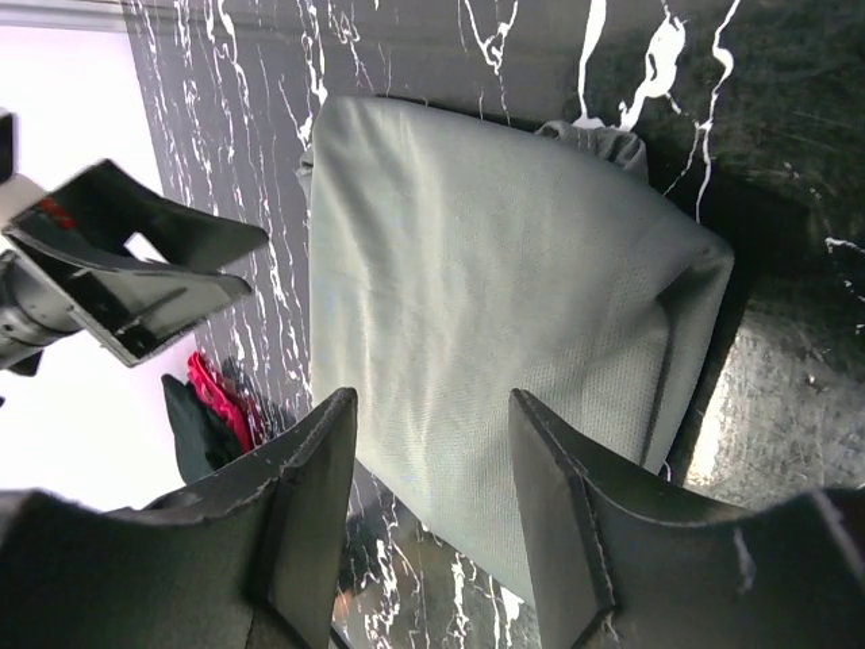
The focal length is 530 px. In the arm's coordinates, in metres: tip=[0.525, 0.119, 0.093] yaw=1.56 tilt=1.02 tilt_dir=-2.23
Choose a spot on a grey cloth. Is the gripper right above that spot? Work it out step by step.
Grey cloth: pixel (491, 260)
Where the gripper would land: (552, 356)
Offset right in the picture ≈ -0.035 m
Offset up in the picture ≈ 0.028 m
Picture right, in the arm's axes = (cos(yaw), sin(yaw)) = (cos(1.56), sin(1.56)) = (0.011, 1.000)
Picture up, in the arm's axes = (-sin(yaw), cos(yaw)) = (-1.000, 0.011)
Move = offset right × picture right + offset up × picture up = -0.035 × (0.011, 1.000) + 0.028 × (-1.000, 0.011) = (-0.028, -0.035) m
Goal = tip + move = (0.525, 0.119) + (-0.028, -0.035) = (0.497, 0.084) m
Distance to move = √((-0.028)² + (-0.035)²) = 0.045 m
Lined up (within 0.02 m)? 0.045 ≥ 0.02, so no
